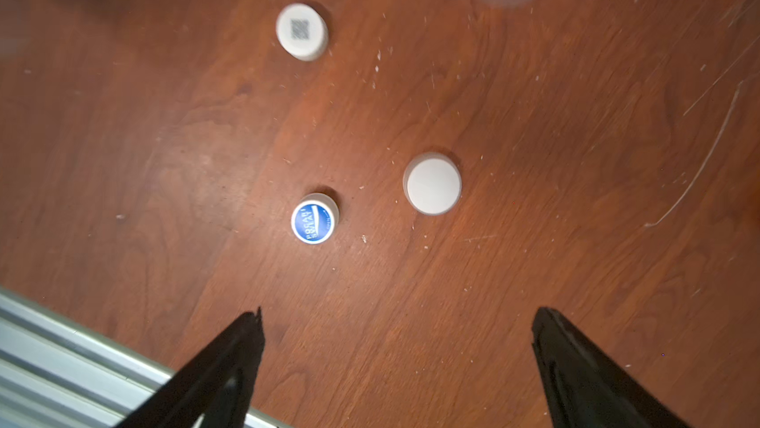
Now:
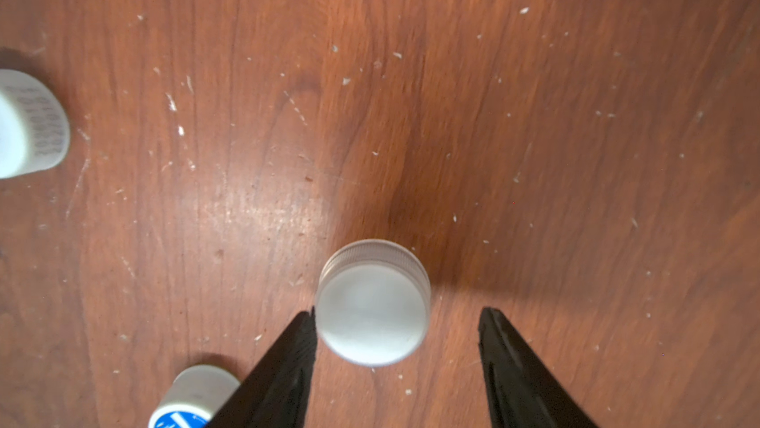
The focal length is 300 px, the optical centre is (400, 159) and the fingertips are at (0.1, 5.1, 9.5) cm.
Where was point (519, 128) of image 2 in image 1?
[521, 125]
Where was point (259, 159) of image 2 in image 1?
[405, 96]
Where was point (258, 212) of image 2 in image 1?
[393, 120]
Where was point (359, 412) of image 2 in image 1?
[394, 251]
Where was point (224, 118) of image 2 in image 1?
[399, 71]
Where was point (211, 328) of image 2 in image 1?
[339, 173]
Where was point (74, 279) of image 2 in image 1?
[281, 119]
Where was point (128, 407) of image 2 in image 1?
[265, 205]
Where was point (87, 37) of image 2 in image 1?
[356, 13]
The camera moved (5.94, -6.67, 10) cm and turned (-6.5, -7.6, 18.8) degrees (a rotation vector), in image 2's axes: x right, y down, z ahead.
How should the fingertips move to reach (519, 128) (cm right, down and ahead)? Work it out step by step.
Match in image 1: (521, 125)
Lens distortion: small
Without the rotation = (521, 125) rotated by (6.5, 7.6, -18.8) degrees = (548, 39)
Disparity in y = 39 - 128 = -89 px
Pixels from centre = 39 - 159 = -120 px
Depth = (focal length * move down - pixels from centre * move ahead) / disparity = (300 * (-6.67) - (-120) * 10) / (-89) = (-2001 - (-1200)) / (-89) = -801 / (-89) = 9.0 cm
Right of the camera = (x - centre x) * depth / focal length = (519 - 400) * 9.0 / 300 = 3.6 cm
Down from the camera = (y - centre y) * depth / focal length = (128 - 159) * 9.0 / 300 = -0.9 cm
From the fingertips = (right, down, depth) - fingertips = (3.6, -0.9, 9.0) - (0.1, 5.1, 9.5) = (3.5, -6.0, -0.5) cm
Would closing now pinch that exact spot? no
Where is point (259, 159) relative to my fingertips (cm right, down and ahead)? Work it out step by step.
Match in image 1: (405, 96)
Lens distortion: small
Without the rotation = (405, 96) rotated by (6.5, 7.6, -18.8) degrees = (418, 55)
Disparity in x = 418 - 259 = 159 px
Pixels from centre = 418 - 400 = 18 px
Depth = (focal length * move right - pixels from centre * move ahead) / disparity = (300 * 5.94 - 18 * 10) / 159 = (1782 - 180) / 159 = 1602 / 159 = 10.1 cm
Right of the camera = (x - centre x) * depth / focal length = (259 - 400) * 10.1 / 300 = -4.7 cm
Down from the camera = (y - centre y) * depth / focal length = (159 - 159) * 10.1 / 300 = 0.0 cm
From the fingertips = (right, down, depth) - fingertips = (-4.7, 0.0, 10.1) - (0.1, 5.1, 9.5) = (-4.8, -5.1, 0.6) cm
Would closing now pinch that exact spot? no
